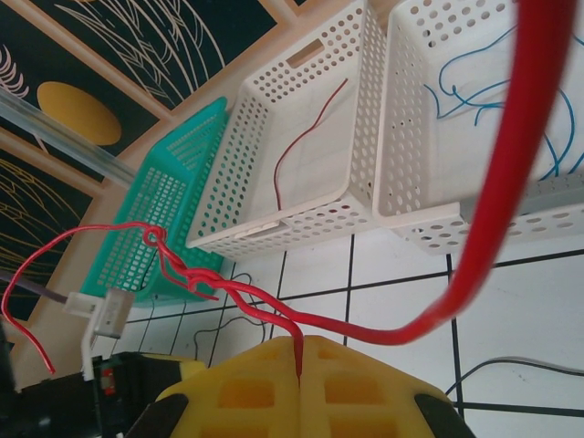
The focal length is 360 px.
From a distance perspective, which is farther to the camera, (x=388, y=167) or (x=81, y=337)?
(x=81, y=337)

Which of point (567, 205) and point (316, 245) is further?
point (316, 245)

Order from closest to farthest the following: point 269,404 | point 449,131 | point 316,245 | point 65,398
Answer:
1. point 269,404
2. point 65,398
3. point 449,131
4. point 316,245

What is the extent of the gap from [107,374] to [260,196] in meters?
0.327

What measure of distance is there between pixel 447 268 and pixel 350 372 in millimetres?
260

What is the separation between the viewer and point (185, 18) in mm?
574

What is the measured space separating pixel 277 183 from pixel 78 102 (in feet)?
1.726

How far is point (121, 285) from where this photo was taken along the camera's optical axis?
2.045 ft

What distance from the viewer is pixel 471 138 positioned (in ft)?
1.135

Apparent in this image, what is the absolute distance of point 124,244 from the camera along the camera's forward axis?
64.6 cm

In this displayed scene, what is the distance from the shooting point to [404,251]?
338 millimetres

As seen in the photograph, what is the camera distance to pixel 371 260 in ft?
1.178

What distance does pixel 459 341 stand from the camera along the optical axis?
0.268 m

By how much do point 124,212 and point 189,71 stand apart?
0.285 meters

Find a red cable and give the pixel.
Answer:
(383,335)

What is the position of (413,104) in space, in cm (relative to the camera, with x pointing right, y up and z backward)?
(12.8, 12.4, -37.6)

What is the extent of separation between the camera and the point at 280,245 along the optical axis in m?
0.434

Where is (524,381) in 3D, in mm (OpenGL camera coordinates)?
(150, -103, -230)
